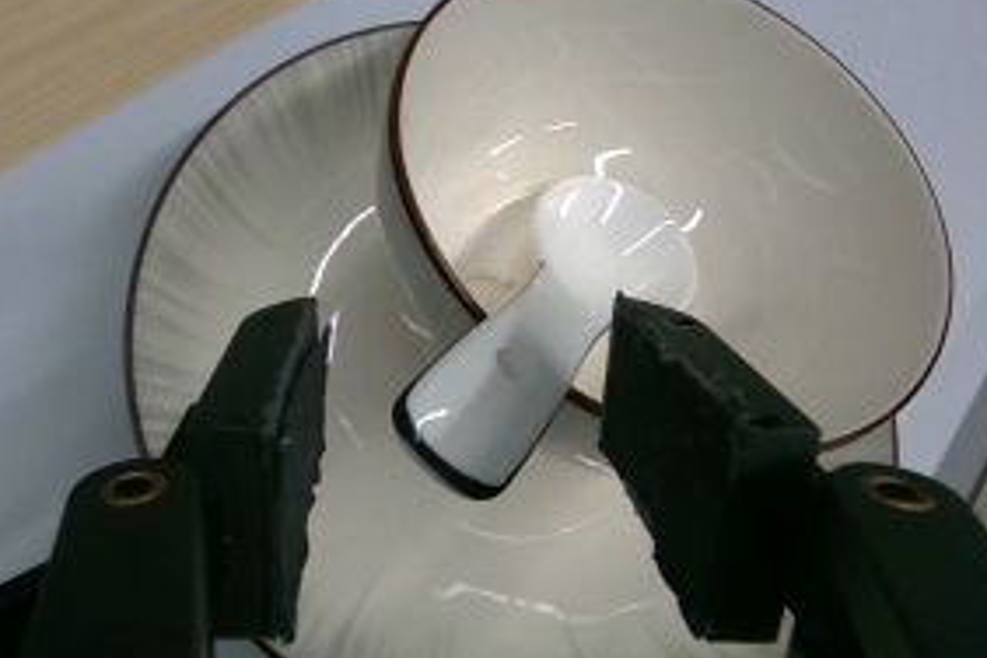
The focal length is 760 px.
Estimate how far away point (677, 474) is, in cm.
8.1
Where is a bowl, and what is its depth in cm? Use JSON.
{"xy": [596, 64], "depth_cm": 18.1}
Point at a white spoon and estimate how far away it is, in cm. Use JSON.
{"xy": [474, 411], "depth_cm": 9.8}
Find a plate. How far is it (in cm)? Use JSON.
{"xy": [488, 617], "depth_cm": 16.7}
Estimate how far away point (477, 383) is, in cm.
10.1
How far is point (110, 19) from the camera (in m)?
0.250
